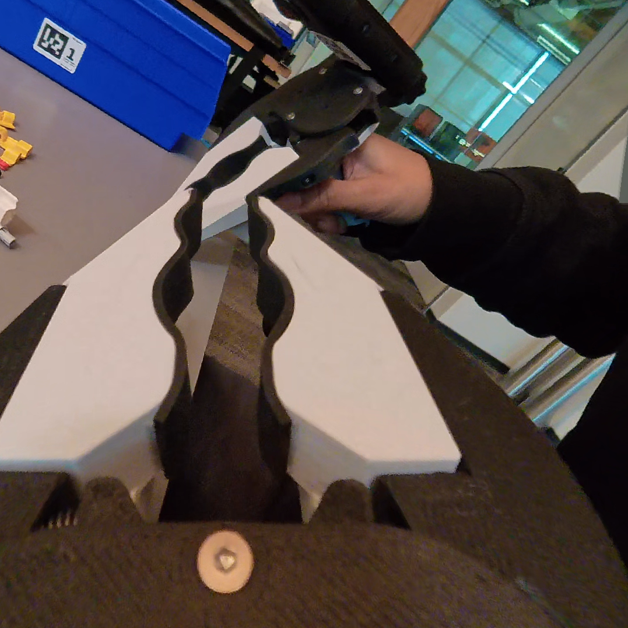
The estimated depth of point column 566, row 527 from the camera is 68 mm.
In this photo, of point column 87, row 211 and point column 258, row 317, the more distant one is point column 258, row 317.
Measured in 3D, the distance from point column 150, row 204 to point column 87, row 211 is 66 mm.
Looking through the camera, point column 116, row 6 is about 338 mm away.
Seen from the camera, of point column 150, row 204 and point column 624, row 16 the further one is point column 624, row 16.
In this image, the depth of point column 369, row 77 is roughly 267 mm.
